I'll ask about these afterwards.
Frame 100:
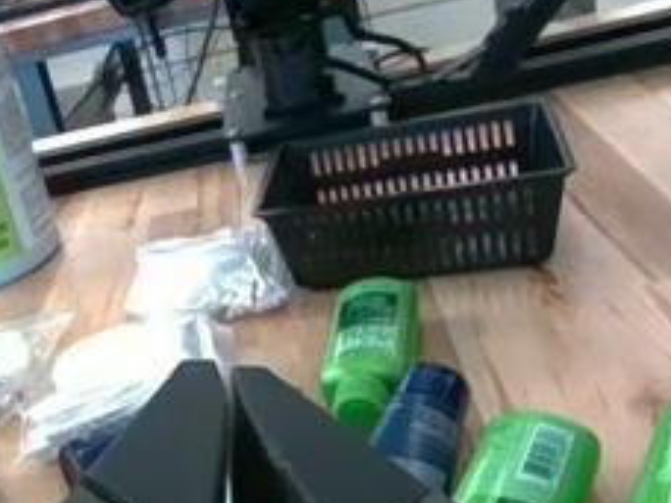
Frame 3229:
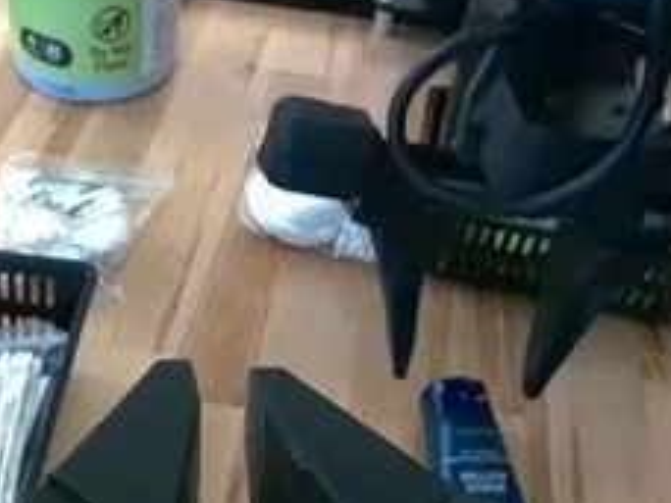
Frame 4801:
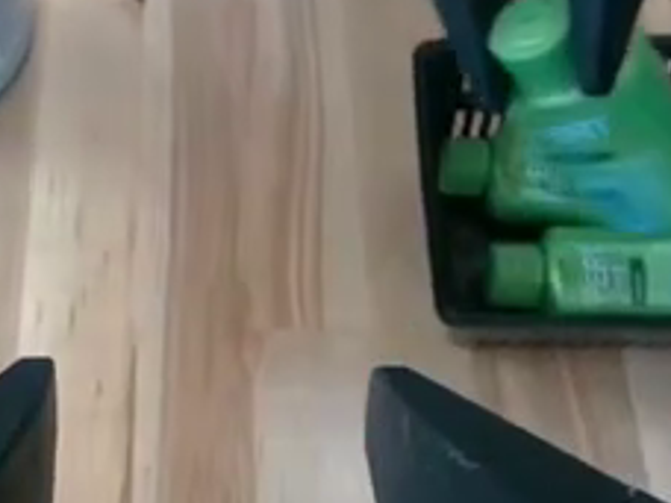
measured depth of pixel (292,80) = 42.2 centimeters.
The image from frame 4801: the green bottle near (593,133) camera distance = 30.9 centimeters.
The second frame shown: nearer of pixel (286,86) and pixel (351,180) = Pixel (351,180).
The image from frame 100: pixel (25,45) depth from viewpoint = 175.5 centimeters.
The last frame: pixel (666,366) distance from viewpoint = 37.3 centimeters.
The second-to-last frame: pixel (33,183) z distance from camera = 49.1 centimeters.
